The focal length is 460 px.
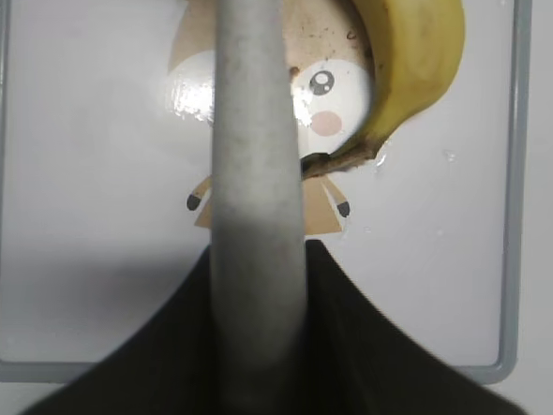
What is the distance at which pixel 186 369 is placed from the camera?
0.067 metres

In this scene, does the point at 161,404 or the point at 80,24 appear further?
the point at 80,24

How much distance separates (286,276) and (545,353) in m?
0.182

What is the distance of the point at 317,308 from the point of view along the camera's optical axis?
91 mm

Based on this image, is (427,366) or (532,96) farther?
(532,96)

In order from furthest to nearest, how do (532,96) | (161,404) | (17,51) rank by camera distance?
1. (532,96)
2. (17,51)
3. (161,404)

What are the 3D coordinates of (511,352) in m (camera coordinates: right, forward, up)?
(0.104, 0.210, -0.064)

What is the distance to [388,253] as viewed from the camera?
0.201 meters

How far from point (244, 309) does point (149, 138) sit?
0.390 ft

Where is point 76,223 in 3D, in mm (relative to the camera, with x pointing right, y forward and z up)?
(-82, 189, -6)

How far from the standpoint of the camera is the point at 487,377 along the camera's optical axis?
0.687ft

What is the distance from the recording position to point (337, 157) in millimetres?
189

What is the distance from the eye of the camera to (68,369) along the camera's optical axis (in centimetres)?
19.2

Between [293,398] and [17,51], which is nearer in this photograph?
[293,398]

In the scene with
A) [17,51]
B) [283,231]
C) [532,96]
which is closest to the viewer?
[283,231]

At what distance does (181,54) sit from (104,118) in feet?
0.134

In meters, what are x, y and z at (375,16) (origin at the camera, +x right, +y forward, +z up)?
(0.038, 0.175, 0.073)

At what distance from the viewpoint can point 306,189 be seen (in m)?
0.195

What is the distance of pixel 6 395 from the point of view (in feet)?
0.649

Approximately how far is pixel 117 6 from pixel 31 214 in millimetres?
92

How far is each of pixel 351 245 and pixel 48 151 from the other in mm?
131

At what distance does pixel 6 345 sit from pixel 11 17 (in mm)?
132

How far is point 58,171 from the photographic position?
18.7cm
